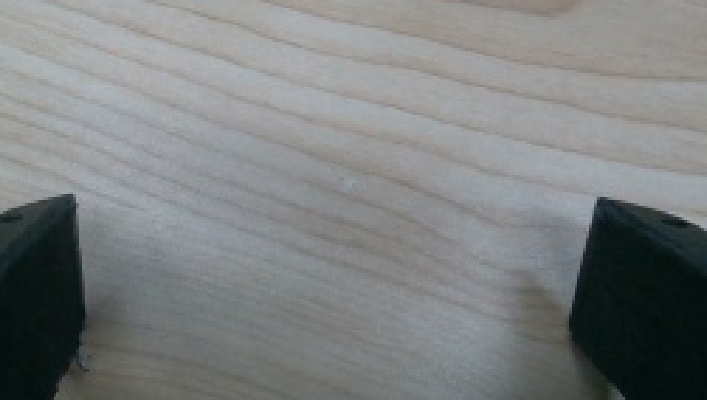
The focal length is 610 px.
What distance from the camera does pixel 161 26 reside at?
0.418ft

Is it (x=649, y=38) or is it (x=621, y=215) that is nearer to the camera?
(x=621, y=215)

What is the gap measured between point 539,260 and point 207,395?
0.061 metres

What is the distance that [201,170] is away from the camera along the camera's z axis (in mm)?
112

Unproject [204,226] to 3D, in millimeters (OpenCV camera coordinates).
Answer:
(-27, 5, 106)

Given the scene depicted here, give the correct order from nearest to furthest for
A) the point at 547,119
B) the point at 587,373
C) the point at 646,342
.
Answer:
1. the point at 646,342
2. the point at 587,373
3. the point at 547,119

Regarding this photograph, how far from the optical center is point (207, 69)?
12.3 centimetres

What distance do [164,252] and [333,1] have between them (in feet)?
0.223

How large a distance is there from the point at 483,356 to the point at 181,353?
0.048 m

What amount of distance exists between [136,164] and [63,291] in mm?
38

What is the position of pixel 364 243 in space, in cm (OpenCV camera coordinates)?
(0.2, 0.8, 10.9)

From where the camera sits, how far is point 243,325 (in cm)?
9.9

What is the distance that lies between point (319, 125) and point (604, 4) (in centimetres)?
7.1

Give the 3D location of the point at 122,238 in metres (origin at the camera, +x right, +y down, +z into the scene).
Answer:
(-0.041, 0.007, 0.104)

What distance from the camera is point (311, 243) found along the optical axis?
10.7 centimetres

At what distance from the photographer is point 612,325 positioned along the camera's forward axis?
8.6cm

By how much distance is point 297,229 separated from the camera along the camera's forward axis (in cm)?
10.8

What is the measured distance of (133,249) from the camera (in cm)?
10.3

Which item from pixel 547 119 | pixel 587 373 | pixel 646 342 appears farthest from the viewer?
pixel 547 119

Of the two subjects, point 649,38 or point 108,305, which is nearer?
point 108,305

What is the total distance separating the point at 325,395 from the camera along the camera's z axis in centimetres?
9.5

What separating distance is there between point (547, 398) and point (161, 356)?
0.200 feet

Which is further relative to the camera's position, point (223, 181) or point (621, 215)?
point (223, 181)
